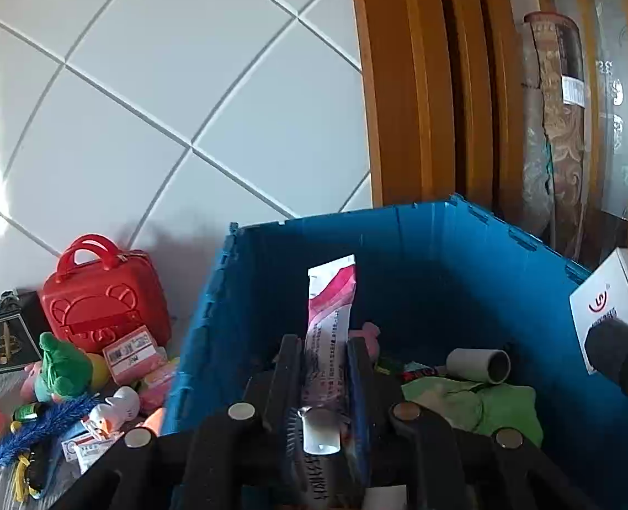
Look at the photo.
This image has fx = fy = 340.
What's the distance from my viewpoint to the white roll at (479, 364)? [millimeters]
405 mm.

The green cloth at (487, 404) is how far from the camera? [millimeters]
339 mm.

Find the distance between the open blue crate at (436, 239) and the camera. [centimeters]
60.0 cm.

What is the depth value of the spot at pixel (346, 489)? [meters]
0.276 m.

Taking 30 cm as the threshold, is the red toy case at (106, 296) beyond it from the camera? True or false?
True.

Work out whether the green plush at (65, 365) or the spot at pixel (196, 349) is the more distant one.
The green plush at (65, 365).

